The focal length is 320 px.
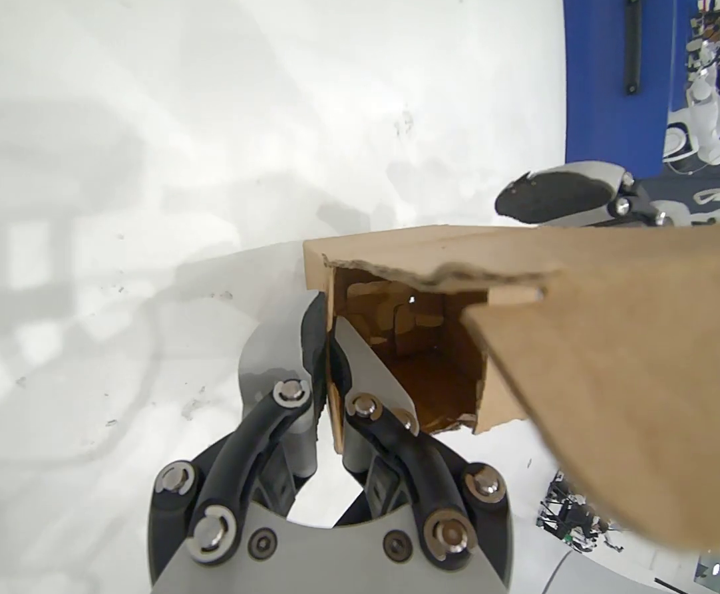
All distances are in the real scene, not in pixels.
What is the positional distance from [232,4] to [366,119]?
10.1 centimetres

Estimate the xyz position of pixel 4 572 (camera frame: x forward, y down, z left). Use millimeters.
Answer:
(103, 123, 160)

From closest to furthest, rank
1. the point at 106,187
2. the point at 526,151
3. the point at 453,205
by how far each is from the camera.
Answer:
the point at 106,187 < the point at 453,205 < the point at 526,151

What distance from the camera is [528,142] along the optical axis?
42.9cm

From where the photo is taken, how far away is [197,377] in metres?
0.161

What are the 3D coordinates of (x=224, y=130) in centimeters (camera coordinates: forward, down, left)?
(15.6, -8.2, 6.7)

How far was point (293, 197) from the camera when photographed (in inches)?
7.52

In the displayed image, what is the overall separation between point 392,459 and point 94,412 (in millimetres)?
140

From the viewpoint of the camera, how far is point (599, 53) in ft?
1.618

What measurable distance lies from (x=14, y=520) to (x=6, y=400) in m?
0.058

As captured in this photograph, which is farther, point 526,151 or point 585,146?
point 585,146

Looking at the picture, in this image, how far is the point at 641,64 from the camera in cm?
47.2

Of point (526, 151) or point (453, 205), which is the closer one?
point (453, 205)

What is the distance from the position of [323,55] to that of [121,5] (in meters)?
0.107

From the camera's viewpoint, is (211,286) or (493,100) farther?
(493,100)

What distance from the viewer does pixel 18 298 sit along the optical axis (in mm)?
105

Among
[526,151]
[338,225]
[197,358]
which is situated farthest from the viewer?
[526,151]

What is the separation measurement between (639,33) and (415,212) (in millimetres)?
482

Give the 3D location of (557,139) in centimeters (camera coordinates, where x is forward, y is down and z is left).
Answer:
(51.3, -23.8, -29.8)

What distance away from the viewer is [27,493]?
0.360ft

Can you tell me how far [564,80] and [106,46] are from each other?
59.3 centimetres

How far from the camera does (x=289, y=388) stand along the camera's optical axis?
89mm

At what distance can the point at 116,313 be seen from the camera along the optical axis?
13.0 cm
